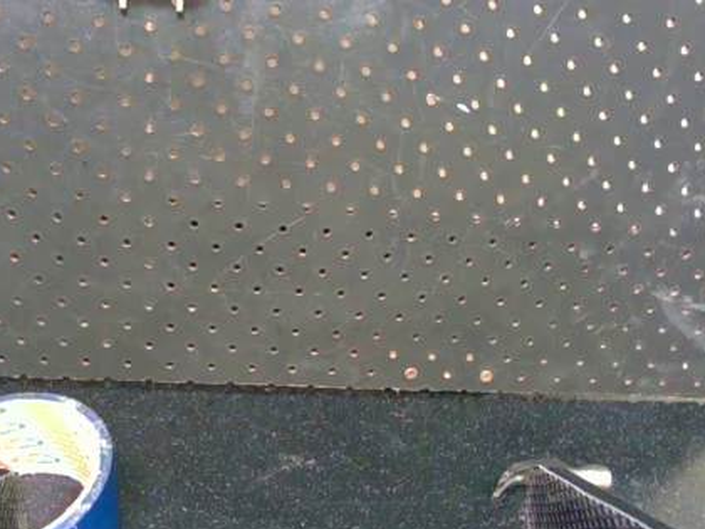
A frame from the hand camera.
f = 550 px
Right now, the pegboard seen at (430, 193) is 255 millimetres from the gripper tips.
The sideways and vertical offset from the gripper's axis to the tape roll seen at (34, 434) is 121 millimetres left and 108 millimetres down.
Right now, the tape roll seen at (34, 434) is 209 millimetres from the gripper tips.
